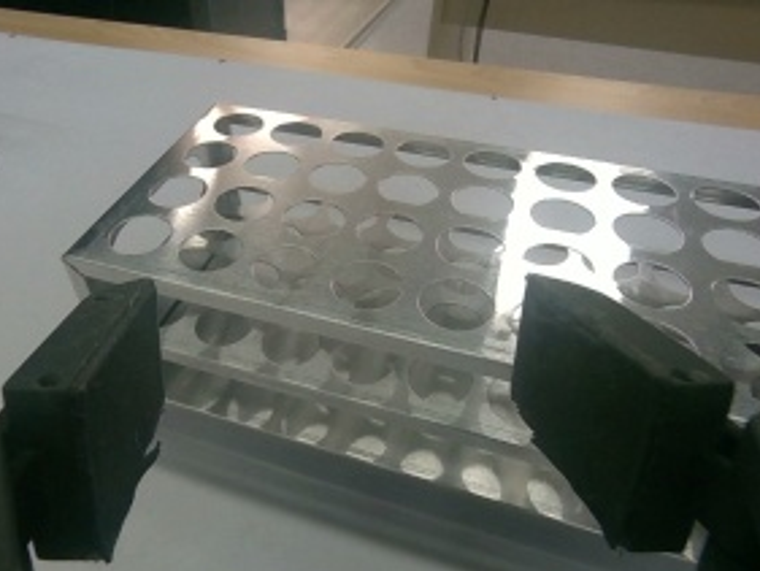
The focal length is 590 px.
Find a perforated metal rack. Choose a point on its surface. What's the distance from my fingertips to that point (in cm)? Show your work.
Where the fingertips would meet: at (343, 358), depth: about 11.2 cm
Perforated metal rack: at (342, 239), depth: about 16.9 cm
Ahead = object depth - fingertip depth = 16.9 - 11.2 = 5.7 cm
Right of the fingertips: about 0.4 cm
Down from the fingertips: about -3.1 cm
Distance = sqrt(ahead^2 + right^2 + down^2) = sqrt(5.7^2 + 0.4^2 + (-3.1)^2) = 6.5 cm
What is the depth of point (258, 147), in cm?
20.6
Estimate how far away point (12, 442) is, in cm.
7.0
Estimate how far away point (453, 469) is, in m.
0.179
